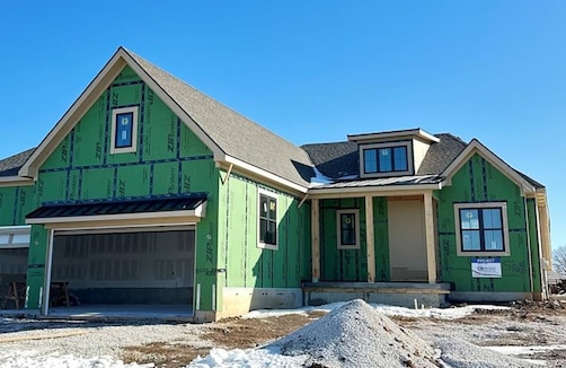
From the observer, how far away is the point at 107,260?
2274 cm

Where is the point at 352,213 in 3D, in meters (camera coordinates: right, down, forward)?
(2.43, 1.05, 20.08)

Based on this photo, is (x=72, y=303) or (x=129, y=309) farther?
(x=72, y=303)

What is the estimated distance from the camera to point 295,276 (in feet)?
59.4

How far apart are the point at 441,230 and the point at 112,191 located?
34.8 feet

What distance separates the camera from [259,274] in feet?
52.2

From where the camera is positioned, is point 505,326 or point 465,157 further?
point 465,157

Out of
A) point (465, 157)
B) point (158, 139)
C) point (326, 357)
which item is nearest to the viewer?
point (326, 357)

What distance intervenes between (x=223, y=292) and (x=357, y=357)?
7.15m

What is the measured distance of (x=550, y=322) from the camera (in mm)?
13416

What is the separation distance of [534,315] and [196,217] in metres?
8.99

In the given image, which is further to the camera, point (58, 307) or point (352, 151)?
point (352, 151)

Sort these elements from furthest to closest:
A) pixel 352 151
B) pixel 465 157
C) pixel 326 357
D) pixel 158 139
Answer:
pixel 352 151
pixel 465 157
pixel 158 139
pixel 326 357

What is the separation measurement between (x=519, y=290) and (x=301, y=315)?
7.33 metres

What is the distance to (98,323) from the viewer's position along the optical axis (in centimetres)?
1413

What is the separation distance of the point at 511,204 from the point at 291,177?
6967 mm

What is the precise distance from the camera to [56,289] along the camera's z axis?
66.2 feet

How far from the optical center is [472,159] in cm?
1881

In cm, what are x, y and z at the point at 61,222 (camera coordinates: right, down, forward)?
(-607, 107, 1523)

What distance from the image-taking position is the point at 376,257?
19.8m

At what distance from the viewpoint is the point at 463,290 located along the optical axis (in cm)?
1841

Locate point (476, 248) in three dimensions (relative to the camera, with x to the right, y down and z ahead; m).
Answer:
(6.19, 2.08, 18.51)

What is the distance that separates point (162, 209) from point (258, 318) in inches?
143
